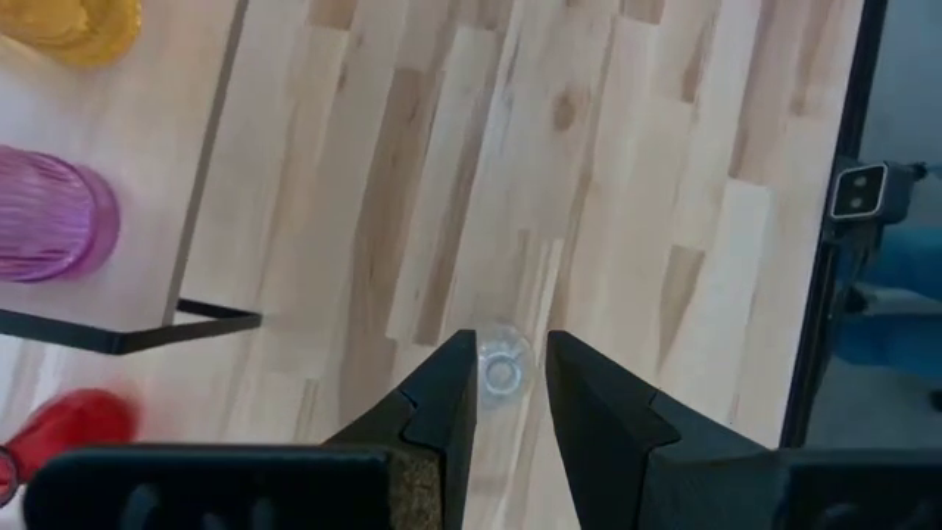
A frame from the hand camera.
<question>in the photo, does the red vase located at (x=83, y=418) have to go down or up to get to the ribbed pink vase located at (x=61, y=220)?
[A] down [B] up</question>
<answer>B</answer>
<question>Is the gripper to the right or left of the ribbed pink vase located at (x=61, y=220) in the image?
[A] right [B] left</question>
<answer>A</answer>
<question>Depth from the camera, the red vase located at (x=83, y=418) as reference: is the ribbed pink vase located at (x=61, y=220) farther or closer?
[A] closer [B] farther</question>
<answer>A</answer>
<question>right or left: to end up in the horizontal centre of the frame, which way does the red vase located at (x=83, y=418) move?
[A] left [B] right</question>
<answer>B</answer>
